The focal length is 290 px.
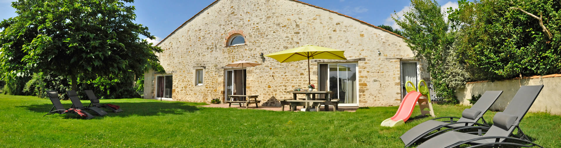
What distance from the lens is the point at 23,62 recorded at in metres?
7.33

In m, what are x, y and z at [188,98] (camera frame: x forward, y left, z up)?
(12.87, 4.06, -1.09)

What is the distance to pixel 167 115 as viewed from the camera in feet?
23.1

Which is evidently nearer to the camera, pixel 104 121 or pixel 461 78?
pixel 104 121

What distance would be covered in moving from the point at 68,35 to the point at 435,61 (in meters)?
10.4

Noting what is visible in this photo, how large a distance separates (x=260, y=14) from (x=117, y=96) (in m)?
9.35

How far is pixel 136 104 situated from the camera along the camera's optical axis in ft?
33.7

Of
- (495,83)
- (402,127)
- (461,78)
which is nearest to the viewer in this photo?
(402,127)

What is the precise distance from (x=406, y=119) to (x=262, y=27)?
7.55 metres

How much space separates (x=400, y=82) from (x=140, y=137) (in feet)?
26.9

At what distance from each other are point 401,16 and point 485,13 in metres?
3.98

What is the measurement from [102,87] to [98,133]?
11869mm

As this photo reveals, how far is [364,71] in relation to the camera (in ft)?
33.0

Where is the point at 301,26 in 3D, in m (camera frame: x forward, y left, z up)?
(10.85, -0.78, 1.74)

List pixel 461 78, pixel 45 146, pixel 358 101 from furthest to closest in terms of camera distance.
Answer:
pixel 358 101
pixel 461 78
pixel 45 146

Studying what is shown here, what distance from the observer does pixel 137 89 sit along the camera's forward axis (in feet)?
54.8

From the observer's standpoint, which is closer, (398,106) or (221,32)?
(398,106)

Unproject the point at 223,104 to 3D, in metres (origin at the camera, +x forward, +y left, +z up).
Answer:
(11.40, 2.23, -1.18)

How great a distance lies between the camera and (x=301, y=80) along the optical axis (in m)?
10.6

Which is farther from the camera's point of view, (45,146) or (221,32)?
(221,32)

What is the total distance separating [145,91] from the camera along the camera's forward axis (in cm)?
1476

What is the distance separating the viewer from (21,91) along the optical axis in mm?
18969

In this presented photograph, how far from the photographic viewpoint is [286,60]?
9016 millimetres
